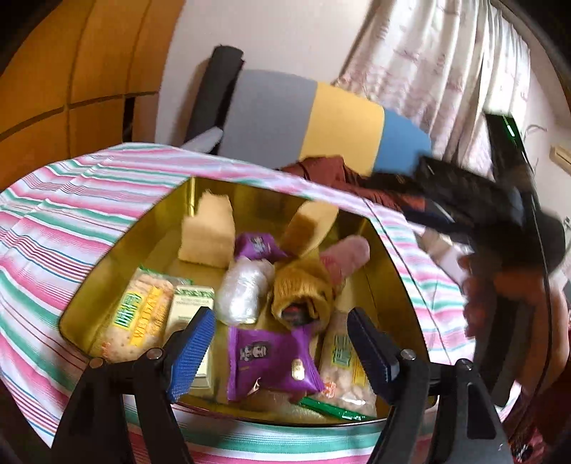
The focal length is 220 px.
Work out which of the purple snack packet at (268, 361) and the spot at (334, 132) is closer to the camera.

The purple snack packet at (268, 361)

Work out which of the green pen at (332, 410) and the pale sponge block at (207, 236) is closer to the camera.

The green pen

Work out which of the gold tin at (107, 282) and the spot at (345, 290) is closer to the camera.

The gold tin at (107, 282)

